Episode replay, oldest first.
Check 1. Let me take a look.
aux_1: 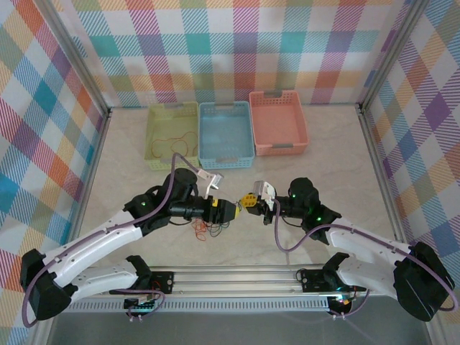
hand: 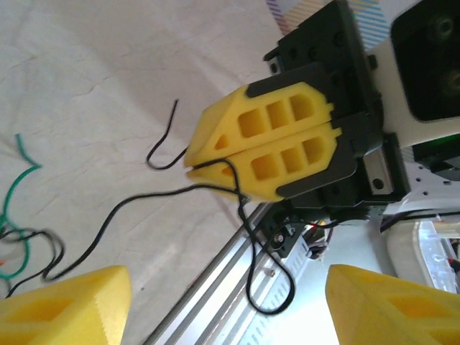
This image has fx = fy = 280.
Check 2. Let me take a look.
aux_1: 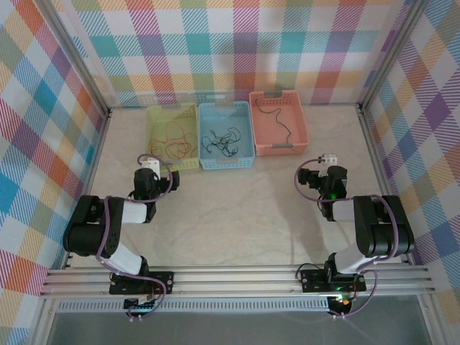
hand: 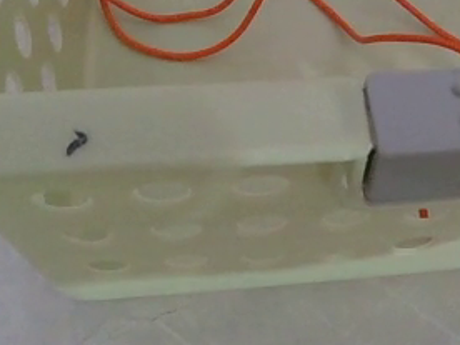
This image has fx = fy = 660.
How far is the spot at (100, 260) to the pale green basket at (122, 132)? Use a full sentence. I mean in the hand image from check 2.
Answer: The 3D distance between the spot at (100, 260) and the pale green basket at (122, 132) comes to 5.4 cm.
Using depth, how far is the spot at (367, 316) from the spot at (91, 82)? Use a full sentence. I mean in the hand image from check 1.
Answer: Measured in 3D, the distance from the spot at (367, 316) to the spot at (91, 82) is 31.2 cm.
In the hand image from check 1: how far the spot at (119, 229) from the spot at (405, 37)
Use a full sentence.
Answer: The distance of the spot at (119, 229) from the spot at (405, 37) is about 26.8 cm.
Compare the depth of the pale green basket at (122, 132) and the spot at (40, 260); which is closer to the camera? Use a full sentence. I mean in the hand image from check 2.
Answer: Between the spot at (40, 260) and the pale green basket at (122, 132), the nearer to the camera turns out to be the pale green basket at (122, 132).
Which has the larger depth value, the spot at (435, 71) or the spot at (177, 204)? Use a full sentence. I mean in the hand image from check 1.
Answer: When the spot at (435, 71) and the spot at (177, 204) are compared by camera distance, the farther is the spot at (177, 204).
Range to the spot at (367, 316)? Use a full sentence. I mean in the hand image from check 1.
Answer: From the look of it, the spot at (367, 316) is 6.9 cm from the camera.
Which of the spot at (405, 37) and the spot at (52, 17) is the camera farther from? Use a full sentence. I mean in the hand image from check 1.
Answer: Of the spot at (405, 37) and the spot at (52, 17), the more distant from the viewpoint is the spot at (52, 17).
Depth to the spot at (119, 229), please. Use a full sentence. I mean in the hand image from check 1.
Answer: The estimated depth of the spot at (119, 229) from the camera is 27.8 cm.
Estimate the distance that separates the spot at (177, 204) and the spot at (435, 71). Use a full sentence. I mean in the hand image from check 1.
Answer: The straight-line distance between the spot at (177, 204) and the spot at (435, 71) is 27.7 cm.
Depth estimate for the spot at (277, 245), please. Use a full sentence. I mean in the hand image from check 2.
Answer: The spot at (277, 245) lies at roughly 12.4 cm from the camera.
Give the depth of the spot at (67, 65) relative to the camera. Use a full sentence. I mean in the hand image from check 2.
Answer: Along the camera's viewing axis, the spot at (67, 65) is 16.1 cm out.
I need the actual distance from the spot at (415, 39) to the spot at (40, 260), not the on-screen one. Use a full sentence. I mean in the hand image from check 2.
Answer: The 3D distance between the spot at (415, 39) and the spot at (40, 260) comes to 11.0 cm.
